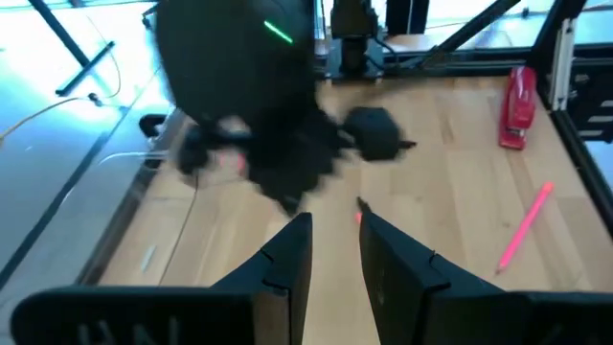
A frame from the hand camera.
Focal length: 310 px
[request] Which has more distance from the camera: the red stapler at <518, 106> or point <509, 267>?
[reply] The red stapler at <518, 106>
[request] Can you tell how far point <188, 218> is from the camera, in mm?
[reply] About 512 millimetres
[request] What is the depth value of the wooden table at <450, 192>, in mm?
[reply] About 481 millimetres
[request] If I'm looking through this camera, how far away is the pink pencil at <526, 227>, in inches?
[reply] About 16.8 inches
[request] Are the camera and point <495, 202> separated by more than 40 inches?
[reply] No
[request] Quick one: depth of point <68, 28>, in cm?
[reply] About 292.1 centimetres
